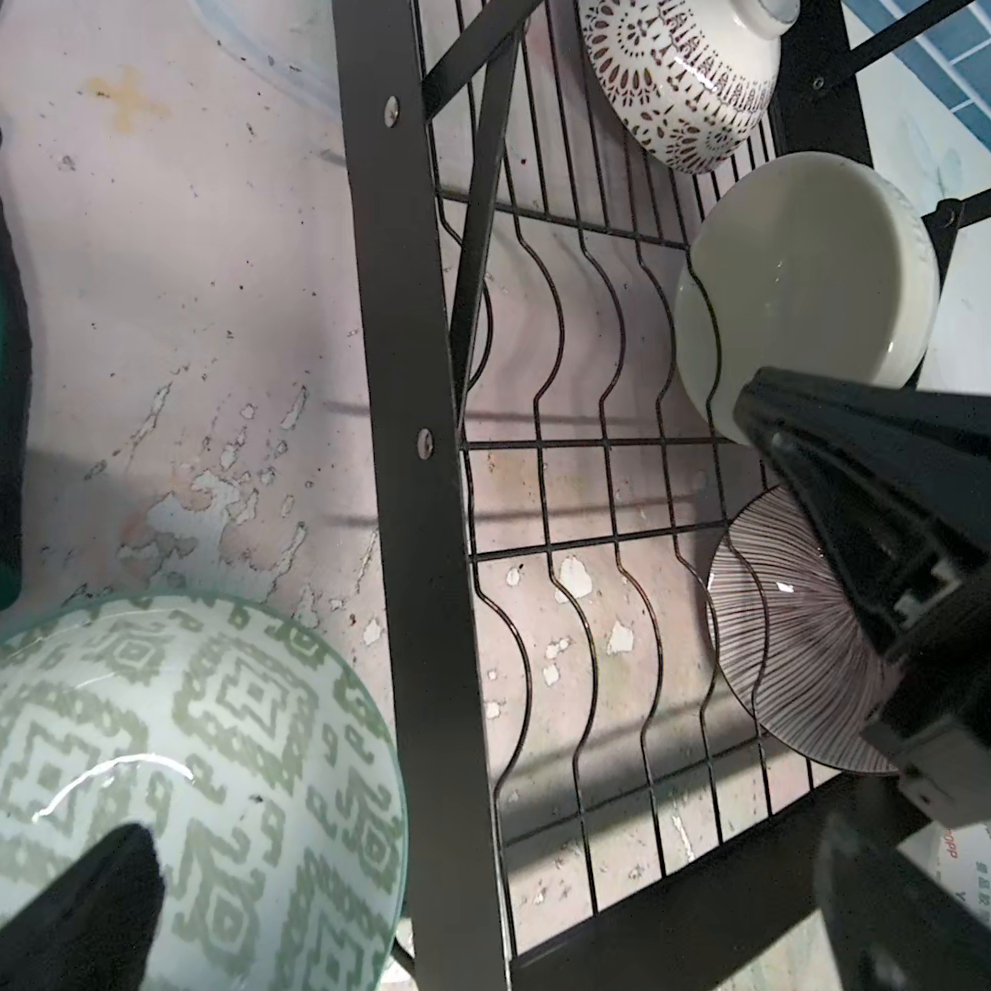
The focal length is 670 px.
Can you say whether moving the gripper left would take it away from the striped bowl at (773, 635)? yes
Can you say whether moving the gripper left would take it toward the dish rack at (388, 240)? yes
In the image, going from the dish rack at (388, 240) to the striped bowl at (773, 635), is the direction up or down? down
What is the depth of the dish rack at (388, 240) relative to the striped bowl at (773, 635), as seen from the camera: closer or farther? closer
